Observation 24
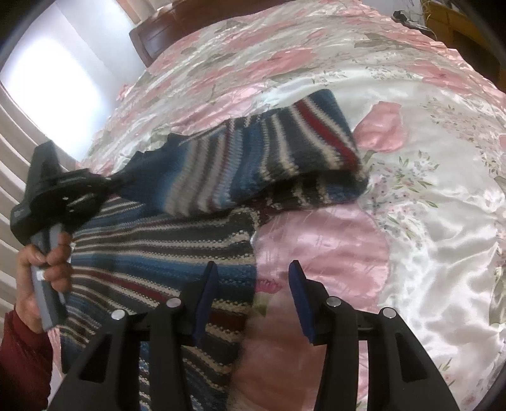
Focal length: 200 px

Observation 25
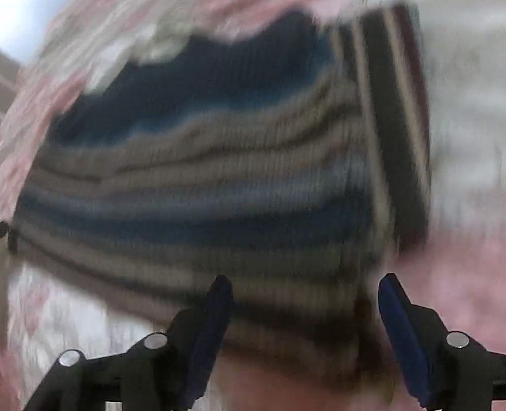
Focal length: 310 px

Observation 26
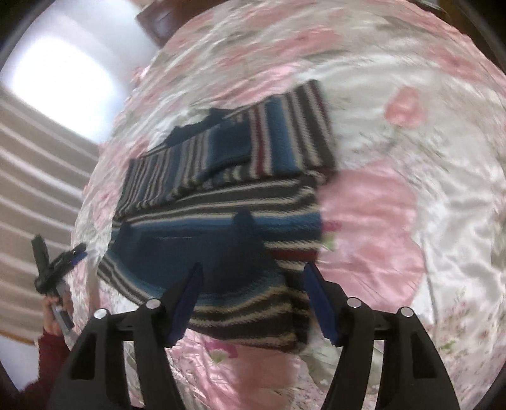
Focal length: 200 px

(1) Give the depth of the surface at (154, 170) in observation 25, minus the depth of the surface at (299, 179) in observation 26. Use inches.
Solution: 2.2
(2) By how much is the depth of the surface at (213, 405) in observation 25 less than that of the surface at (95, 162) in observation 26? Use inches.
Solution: 34.8
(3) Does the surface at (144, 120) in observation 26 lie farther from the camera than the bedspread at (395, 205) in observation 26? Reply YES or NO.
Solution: YES
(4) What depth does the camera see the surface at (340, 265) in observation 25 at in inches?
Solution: 6.4
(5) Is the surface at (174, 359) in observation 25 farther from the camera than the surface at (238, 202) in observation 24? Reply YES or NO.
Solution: NO
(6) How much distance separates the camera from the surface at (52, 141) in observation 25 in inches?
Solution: 17.3
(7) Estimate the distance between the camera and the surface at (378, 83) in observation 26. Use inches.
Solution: 7.9
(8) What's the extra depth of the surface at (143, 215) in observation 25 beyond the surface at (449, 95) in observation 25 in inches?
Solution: 4.6
